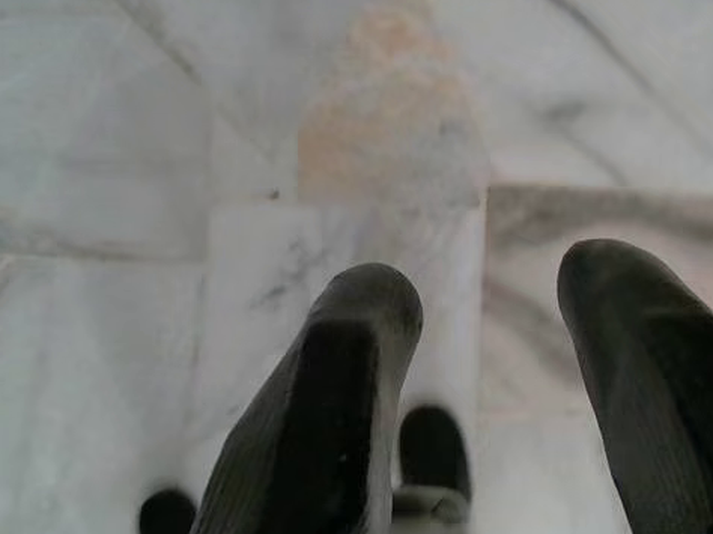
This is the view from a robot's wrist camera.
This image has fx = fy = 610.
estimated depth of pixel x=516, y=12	721mm
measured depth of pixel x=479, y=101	704mm
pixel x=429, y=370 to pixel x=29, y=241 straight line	504mm
